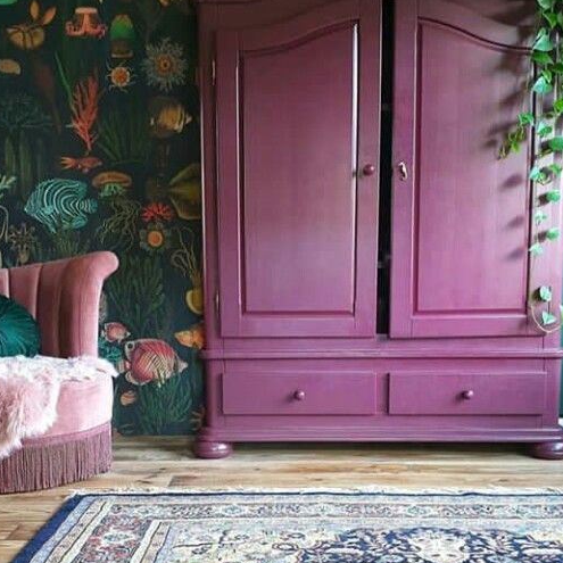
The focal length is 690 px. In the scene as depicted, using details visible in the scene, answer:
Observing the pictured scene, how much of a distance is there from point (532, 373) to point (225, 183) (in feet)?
4.53

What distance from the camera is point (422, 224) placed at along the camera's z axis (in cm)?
263

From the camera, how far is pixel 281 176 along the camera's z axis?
2.62m

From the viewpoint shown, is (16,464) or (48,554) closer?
(48,554)

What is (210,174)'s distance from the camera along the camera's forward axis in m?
2.64

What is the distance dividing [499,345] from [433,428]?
41 cm

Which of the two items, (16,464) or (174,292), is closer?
(16,464)

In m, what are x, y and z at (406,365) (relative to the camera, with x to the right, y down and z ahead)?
(0.48, 0.32, 2.67)

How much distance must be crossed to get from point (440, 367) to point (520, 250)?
536 millimetres

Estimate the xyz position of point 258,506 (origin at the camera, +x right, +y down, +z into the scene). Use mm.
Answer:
(-72, 711, 2174)

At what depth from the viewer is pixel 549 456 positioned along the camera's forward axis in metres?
2.66

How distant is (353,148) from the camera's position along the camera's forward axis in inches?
103

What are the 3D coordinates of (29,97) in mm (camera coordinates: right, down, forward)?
(-1090, -795, 2992)

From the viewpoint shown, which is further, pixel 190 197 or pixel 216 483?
pixel 190 197

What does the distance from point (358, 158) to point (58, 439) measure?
1.48m

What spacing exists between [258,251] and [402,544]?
119 centimetres

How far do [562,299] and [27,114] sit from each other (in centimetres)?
243

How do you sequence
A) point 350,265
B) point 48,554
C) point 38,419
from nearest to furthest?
point 48,554 → point 38,419 → point 350,265

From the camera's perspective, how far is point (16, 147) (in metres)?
3.00

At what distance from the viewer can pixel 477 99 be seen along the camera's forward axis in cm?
260

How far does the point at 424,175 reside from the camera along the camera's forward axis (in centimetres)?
262

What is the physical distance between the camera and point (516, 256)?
264 cm

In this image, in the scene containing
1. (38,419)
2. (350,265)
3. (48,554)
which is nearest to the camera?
(48,554)
